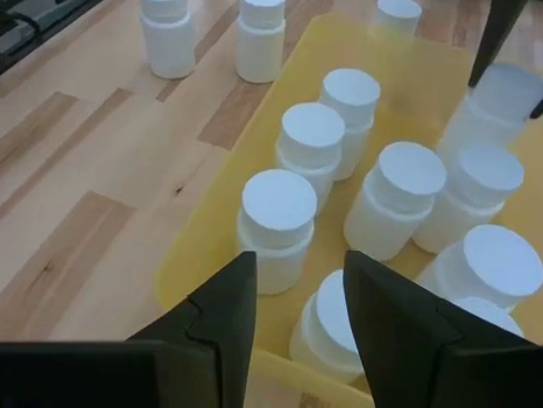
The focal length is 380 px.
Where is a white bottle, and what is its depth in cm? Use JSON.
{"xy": [404, 181], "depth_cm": 19.0}
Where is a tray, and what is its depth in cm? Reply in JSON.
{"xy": [420, 69], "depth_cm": 29.3}
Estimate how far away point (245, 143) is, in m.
0.207
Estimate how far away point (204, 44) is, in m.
0.368
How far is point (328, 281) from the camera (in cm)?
15.5
